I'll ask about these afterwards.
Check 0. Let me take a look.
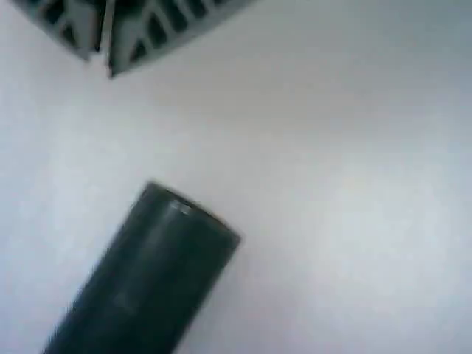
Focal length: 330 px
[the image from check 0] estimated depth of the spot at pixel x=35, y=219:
2.6 centimeters
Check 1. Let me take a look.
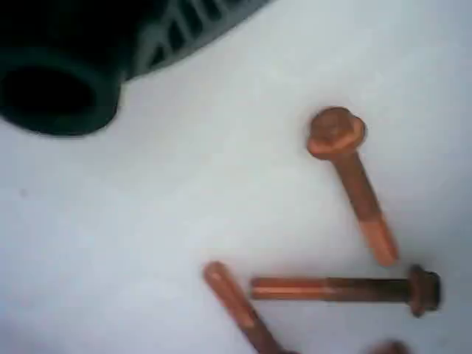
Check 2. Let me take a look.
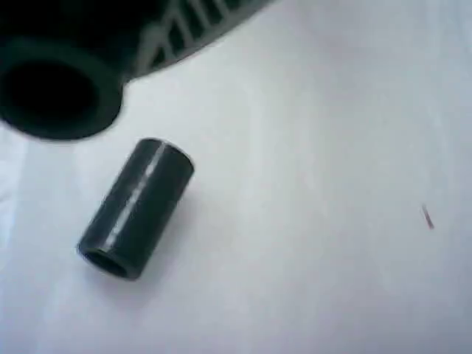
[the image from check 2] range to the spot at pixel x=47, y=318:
8.2 centimeters
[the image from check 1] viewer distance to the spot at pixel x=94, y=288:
13.3 centimeters
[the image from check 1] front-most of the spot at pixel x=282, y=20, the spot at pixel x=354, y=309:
The spot at pixel x=282, y=20
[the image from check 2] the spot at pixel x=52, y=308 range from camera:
8.4 centimeters
